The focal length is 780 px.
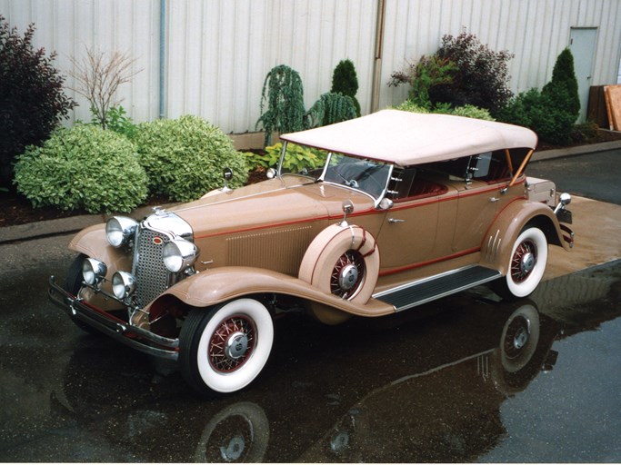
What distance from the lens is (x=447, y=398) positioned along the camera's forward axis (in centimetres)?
518

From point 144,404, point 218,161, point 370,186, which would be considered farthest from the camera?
point 218,161

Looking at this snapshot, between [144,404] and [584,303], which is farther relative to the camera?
[584,303]

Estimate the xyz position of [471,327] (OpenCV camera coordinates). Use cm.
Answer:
(132, 78, 641)

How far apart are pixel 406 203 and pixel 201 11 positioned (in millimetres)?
5654

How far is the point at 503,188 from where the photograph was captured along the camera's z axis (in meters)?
6.86

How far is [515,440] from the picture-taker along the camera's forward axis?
4676mm

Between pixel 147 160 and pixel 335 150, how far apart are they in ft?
11.9

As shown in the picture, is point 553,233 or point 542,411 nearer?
point 542,411

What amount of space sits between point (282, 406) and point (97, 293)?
1588 mm

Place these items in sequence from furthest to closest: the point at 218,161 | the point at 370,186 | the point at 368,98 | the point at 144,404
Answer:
the point at 368,98 > the point at 218,161 > the point at 370,186 > the point at 144,404

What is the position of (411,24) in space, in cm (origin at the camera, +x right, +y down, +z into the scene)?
(169, -348, 1307)

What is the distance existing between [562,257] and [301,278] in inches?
156

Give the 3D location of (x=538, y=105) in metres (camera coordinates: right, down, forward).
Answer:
(4.15, -2.31, 14.20)

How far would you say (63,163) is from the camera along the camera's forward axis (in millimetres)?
8375

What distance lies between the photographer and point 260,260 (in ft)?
18.3

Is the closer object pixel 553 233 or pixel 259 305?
pixel 259 305

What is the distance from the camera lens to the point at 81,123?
9477 millimetres

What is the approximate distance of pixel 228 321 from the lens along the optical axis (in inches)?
199

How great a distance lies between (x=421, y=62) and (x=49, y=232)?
287 inches

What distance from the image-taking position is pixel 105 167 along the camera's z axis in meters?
8.45

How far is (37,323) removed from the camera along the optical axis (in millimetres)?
6086

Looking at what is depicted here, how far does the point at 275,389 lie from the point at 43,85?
5157 mm
